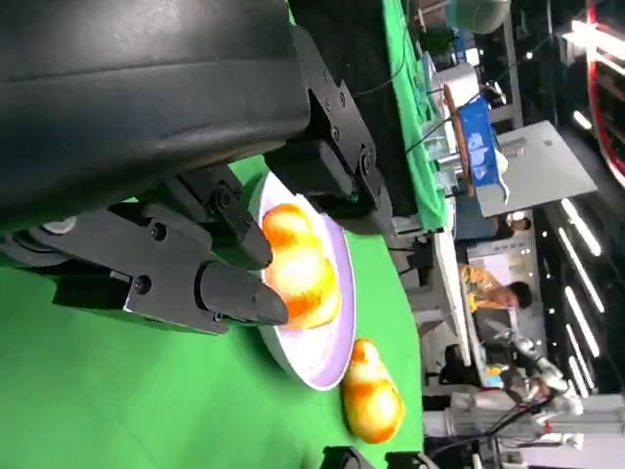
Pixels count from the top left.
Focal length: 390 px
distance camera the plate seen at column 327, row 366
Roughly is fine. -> 0.3 meters
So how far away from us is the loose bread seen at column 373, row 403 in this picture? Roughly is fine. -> 0.4 meters
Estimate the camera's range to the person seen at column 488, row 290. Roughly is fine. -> 2.9 meters
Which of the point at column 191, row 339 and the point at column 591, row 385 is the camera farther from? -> the point at column 591, row 385
